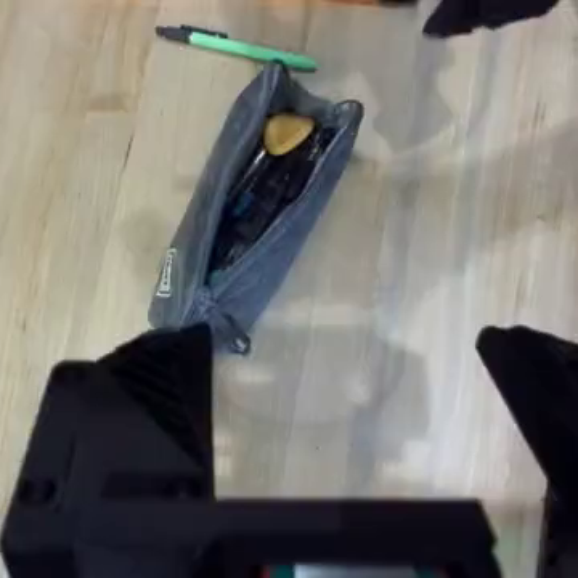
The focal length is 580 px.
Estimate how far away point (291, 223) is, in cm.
40.3
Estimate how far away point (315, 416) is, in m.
0.47
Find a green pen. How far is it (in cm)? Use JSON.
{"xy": [188, 34], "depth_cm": 51.6}
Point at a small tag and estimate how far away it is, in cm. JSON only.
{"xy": [162, 294], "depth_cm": 45.0}
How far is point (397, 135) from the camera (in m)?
0.49
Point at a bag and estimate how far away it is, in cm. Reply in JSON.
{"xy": [206, 294], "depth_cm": 39.4}
